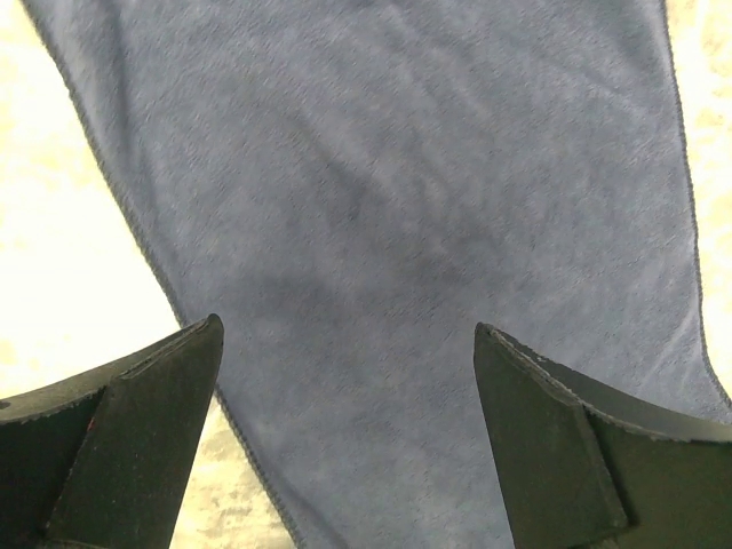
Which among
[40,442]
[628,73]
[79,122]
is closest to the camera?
[40,442]

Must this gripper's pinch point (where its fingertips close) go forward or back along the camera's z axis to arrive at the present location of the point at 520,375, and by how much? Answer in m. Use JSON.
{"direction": "back", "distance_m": 0.045}

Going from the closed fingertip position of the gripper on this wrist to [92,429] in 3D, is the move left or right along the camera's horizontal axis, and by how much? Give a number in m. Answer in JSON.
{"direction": "left", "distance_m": 0.043}

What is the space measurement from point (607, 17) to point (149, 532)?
11.32 inches

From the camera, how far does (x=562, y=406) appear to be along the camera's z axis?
83 millimetres

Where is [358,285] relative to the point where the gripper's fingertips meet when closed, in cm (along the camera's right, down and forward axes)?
(0.3, -1.4, 8.1)

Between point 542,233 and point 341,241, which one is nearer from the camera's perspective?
point 341,241

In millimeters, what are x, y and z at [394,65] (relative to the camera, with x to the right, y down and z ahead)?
(14, -99, 208)

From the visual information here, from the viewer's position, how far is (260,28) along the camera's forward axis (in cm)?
19.1

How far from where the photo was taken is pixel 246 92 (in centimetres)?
19.6

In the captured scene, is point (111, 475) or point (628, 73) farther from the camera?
point (628, 73)

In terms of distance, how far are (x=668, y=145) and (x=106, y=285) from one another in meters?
0.306

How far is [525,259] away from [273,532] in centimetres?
21.1

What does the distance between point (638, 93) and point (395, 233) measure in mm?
156

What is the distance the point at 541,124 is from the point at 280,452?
22.3 centimetres

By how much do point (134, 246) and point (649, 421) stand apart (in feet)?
0.661

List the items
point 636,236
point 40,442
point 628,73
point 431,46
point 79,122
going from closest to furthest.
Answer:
point 40,442
point 79,122
point 431,46
point 628,73
point 636,236

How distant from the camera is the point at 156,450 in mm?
103

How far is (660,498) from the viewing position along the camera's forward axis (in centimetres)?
5.7

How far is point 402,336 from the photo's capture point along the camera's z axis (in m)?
0.243

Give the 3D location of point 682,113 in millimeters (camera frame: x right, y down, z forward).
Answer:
(180, -93, 251)

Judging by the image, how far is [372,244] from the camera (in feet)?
0.744

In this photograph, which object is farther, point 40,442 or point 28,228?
point 28,228

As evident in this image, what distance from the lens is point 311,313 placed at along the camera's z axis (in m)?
0.228

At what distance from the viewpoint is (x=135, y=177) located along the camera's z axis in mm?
194

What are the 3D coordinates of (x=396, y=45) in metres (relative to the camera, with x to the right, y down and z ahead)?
(0.015, -0.108, 0.206)

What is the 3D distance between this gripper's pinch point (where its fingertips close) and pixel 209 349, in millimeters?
44
